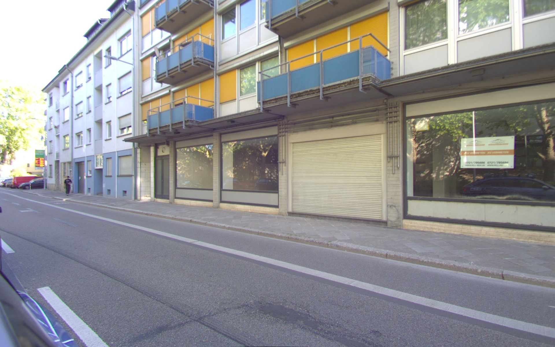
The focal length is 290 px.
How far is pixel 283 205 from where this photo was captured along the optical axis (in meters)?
10.5

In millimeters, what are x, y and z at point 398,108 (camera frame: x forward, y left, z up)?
(7809, -3401, 1673)

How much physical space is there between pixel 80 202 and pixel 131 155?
489cm

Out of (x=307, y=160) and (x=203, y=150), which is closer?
(x=307, y=160)

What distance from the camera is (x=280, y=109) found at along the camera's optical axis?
9404 mm

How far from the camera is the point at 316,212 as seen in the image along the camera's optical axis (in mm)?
9697

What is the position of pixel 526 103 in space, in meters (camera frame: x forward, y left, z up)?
(6.22, -5.47, 1.45)

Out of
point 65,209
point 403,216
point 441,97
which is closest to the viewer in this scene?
point 441,97

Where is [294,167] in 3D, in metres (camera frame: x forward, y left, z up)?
(10.36, -0.78, 0.17)

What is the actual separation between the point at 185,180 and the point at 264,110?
8.60 meters

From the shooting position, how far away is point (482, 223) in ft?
22.0

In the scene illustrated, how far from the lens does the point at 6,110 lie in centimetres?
7416

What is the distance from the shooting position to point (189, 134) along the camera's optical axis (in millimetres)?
14535

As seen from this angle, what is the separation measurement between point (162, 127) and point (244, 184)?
7343 mm

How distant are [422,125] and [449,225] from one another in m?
2.63

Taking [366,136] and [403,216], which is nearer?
[403,216]

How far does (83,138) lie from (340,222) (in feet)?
87.4

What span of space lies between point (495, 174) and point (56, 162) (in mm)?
42519

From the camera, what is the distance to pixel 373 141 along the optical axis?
27.7 ft

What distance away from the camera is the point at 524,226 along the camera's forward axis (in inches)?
244

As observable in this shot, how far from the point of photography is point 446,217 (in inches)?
283

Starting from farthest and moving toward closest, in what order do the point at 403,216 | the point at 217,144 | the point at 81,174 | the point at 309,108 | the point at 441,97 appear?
the point at 81,174
the point at 217,144
the point at 309,108
the point at 403,216
the point at 441,97

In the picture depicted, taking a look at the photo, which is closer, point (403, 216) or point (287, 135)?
point (403, 216)
